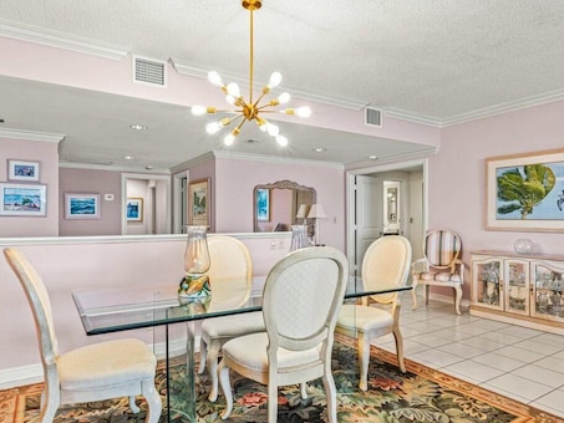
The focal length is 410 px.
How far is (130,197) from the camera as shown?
9.12m

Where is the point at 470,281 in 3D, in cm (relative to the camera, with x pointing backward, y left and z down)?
(-501, -232, 87)

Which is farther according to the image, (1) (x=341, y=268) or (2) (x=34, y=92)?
(2) (x=34, y=92)

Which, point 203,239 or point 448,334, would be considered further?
point 448,334

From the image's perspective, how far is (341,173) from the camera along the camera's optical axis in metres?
7.17

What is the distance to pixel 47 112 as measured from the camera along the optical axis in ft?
12.4

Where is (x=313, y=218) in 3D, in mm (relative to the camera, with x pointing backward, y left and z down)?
(-6824, -523, 118)

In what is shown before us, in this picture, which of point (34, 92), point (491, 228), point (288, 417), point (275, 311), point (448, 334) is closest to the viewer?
point (275, 311)

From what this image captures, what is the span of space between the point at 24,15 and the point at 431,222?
483 centimetres

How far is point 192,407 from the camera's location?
7.34 feet

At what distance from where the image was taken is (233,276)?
10.7ft

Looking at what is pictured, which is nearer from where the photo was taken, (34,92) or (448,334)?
(34,92)

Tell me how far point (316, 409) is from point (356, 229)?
4.90 m

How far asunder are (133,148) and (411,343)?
4.36 m

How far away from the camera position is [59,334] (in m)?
3.06

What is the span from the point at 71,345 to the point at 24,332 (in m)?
0.33

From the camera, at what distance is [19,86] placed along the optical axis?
3002 mm

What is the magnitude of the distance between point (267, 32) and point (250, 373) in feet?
7.23

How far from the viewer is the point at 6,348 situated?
2.85 meters

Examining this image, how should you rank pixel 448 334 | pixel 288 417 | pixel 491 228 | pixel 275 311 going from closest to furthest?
1. pixel 275 311
2. pixel 288 417
3. pixel 448 334
4. pixel 491 228

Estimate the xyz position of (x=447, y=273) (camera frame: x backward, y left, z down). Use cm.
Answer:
(-502, -205, 76)

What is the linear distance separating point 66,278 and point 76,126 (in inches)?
78.2

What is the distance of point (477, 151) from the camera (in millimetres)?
4938
